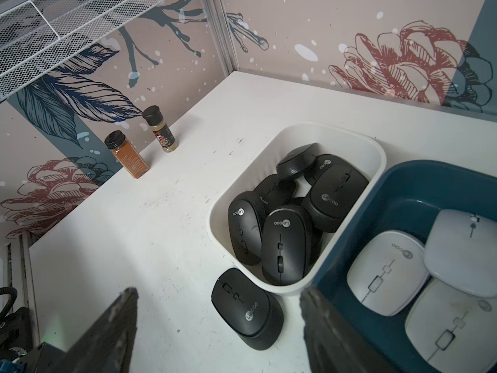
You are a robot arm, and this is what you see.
Q1. Assuming x increases rightward, does the white mice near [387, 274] have a smaller x-coordinate than the image's centre pixel?
A1. No.

Q2. Relative to the white mice, is steering to the left a move toward or away from it?
A2. Away from.

